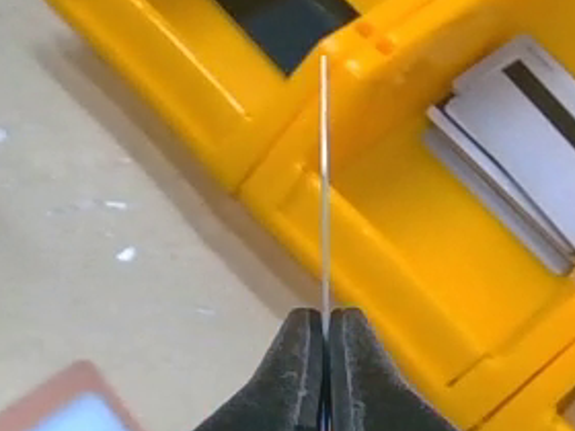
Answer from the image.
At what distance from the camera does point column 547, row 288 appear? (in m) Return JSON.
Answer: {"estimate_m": 0.366}
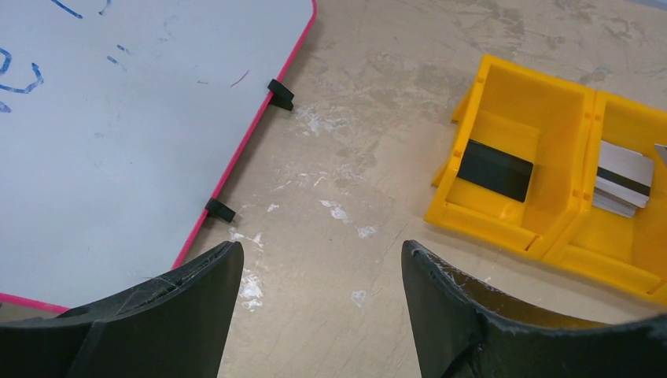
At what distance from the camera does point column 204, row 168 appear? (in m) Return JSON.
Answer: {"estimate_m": 0.340}
